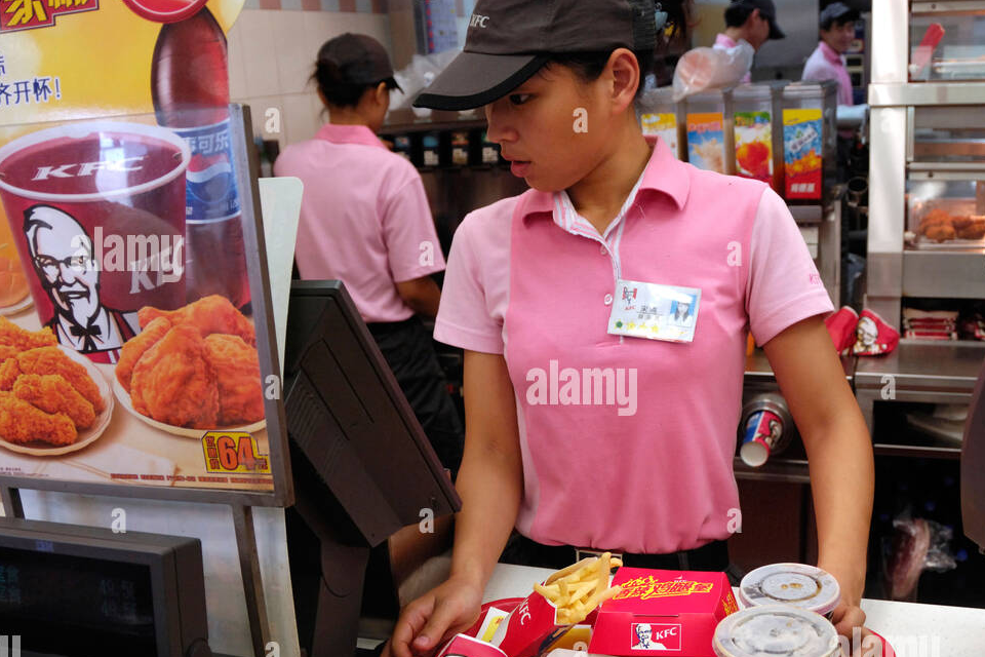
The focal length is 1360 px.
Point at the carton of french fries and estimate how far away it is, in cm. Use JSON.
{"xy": [555, 607], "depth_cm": 113.4}
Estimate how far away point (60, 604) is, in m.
0.984
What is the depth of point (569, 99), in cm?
118.6
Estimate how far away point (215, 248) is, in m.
0.934
